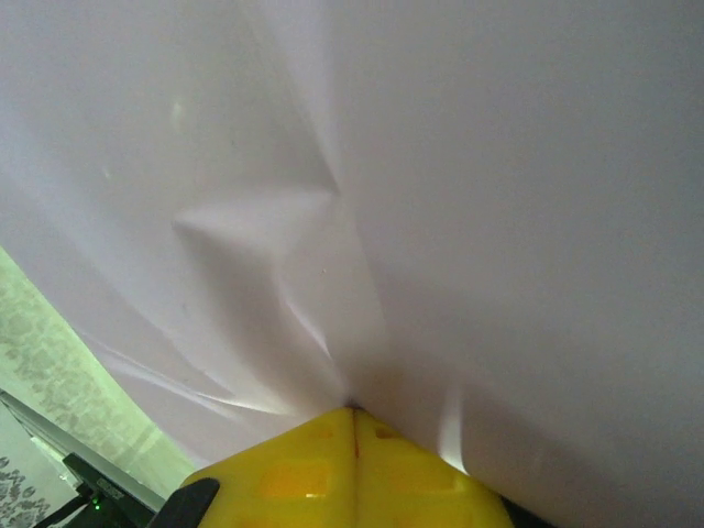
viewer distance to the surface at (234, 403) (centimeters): 12.1
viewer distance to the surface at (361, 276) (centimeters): 6.4
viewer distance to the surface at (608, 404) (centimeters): 5.5
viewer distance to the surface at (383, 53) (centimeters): 4.5
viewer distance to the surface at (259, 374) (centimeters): 10.3
